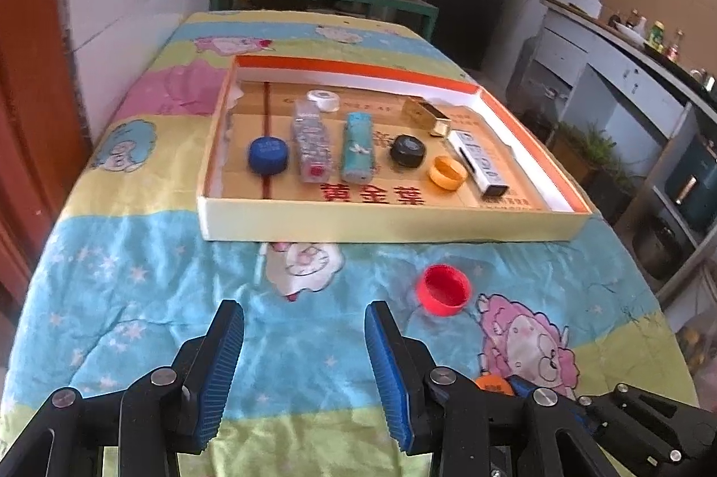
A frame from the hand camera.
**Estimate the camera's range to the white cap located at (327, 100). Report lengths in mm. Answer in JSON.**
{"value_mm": 310}

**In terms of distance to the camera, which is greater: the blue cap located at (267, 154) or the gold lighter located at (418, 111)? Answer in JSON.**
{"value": "gold lighter"}

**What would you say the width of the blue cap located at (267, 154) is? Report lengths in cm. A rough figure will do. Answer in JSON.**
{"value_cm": 3}

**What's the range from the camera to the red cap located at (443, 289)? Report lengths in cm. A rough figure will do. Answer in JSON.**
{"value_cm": 19}

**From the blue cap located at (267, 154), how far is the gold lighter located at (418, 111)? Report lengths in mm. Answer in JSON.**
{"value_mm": 173}

